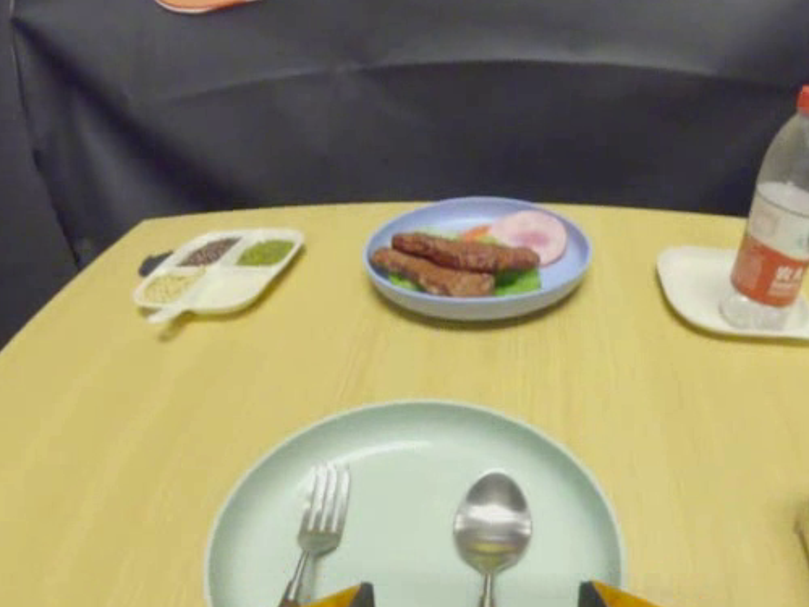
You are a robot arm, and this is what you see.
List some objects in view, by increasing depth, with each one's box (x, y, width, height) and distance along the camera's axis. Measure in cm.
1. brown sausage: [371, 248, 122, 48]; 40.9 cm
2. brown sausage: [392, 231, 147, 43]; 42.5 cm
3. blue plate: [361, 196, 230, 126]; 44.8 cm

